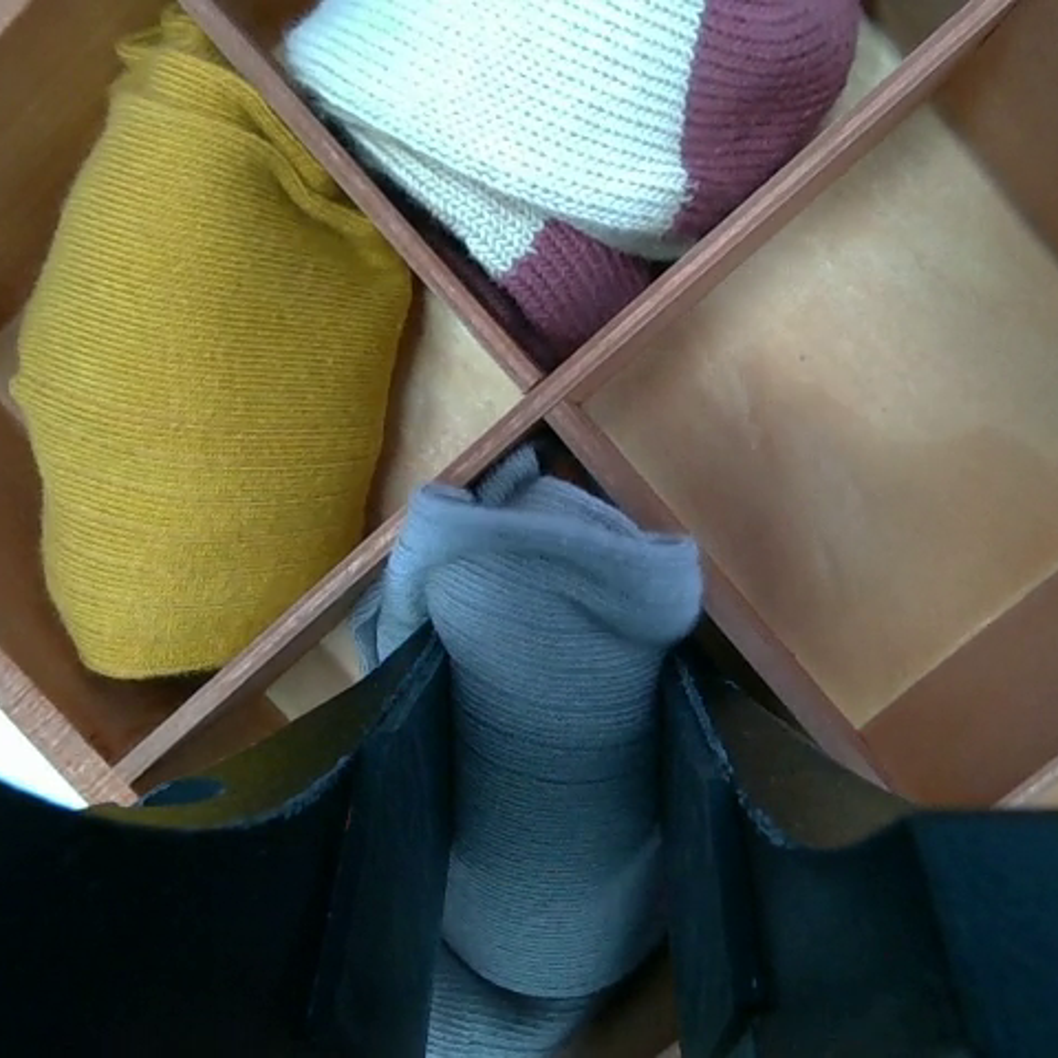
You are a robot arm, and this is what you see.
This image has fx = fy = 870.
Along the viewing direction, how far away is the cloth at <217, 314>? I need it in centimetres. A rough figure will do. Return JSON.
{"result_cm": 12}
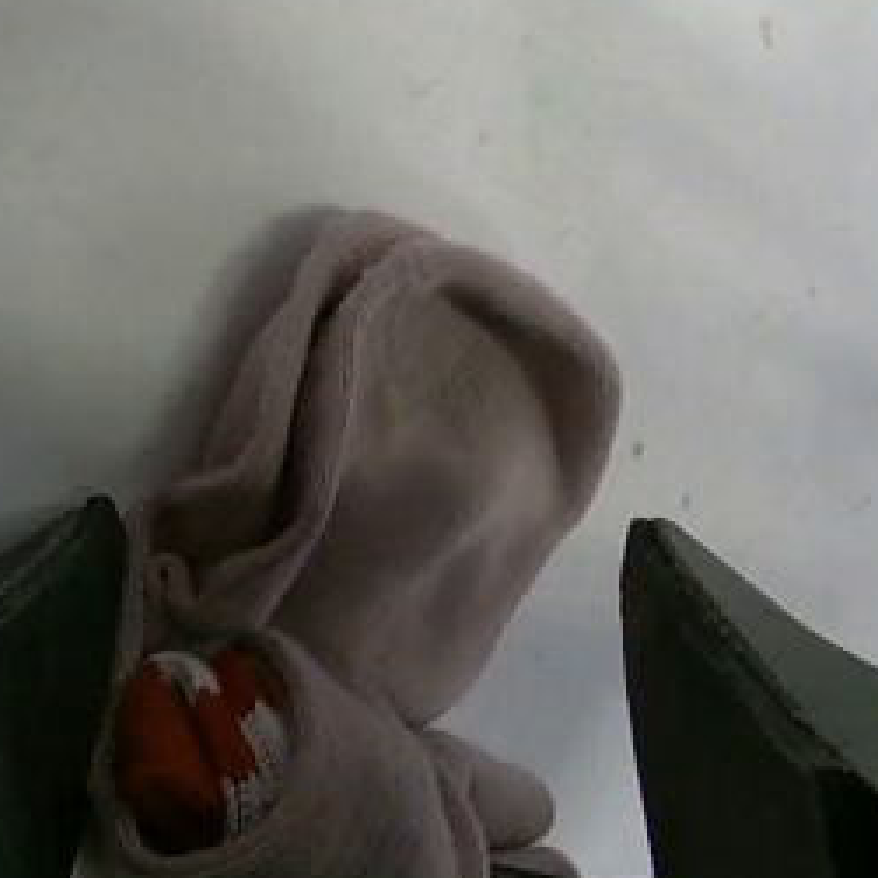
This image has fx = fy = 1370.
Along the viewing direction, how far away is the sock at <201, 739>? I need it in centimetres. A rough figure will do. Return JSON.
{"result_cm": 14}
